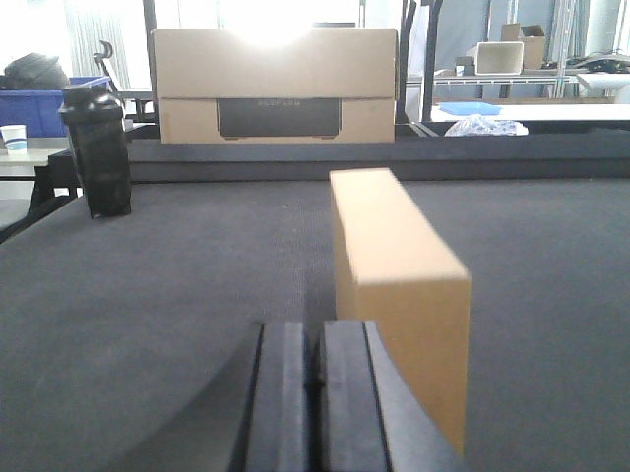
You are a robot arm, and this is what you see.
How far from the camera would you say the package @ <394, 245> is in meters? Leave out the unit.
0.264
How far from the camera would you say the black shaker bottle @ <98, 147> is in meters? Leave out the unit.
0.728
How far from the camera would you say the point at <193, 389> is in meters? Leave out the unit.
0.377
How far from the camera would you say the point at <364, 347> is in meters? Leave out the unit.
0.105
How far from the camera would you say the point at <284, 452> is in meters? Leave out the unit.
0.076
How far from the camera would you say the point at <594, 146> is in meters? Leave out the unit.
0.972
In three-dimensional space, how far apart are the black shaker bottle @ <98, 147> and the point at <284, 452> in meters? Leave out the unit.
0.731
